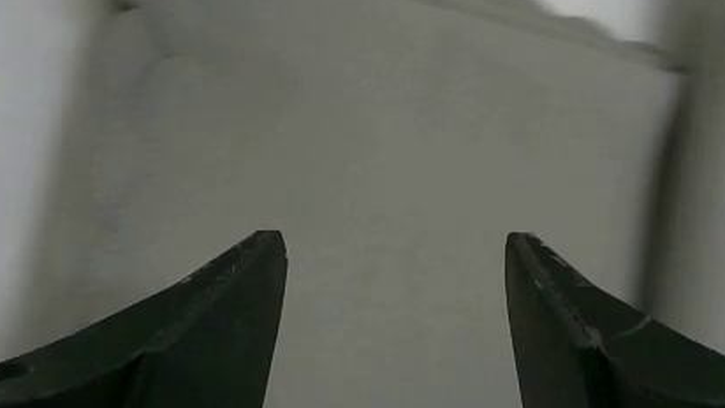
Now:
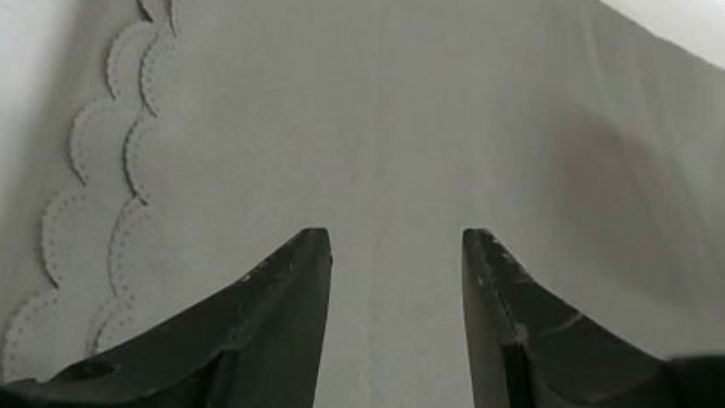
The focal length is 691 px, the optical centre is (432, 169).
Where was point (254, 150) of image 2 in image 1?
out of view
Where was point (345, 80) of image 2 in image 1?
hidden
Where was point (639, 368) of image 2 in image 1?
on the gripper
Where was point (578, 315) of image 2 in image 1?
on the gripper
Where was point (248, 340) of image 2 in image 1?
on the gripper
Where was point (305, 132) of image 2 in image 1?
hidden
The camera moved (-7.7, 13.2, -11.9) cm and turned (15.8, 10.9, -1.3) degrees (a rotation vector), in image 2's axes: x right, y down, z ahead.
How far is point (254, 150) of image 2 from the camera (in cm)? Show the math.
Match in image 1: out of view, so can't triangulate
Estimated depth ≈ 26.9 cm
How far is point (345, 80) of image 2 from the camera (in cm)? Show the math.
Match in image 1: hidden, so can't triangulate
Estimated depth ≈ 31.1 cm
